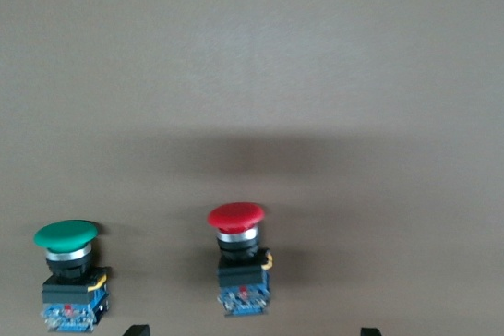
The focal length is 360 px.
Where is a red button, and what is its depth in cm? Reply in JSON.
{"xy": [235, 218], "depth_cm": 24.0}
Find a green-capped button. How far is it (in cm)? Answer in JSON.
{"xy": [65, 236], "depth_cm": 24.0}
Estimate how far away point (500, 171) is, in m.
0.265
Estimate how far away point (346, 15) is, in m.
0.233
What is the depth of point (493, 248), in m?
0.282
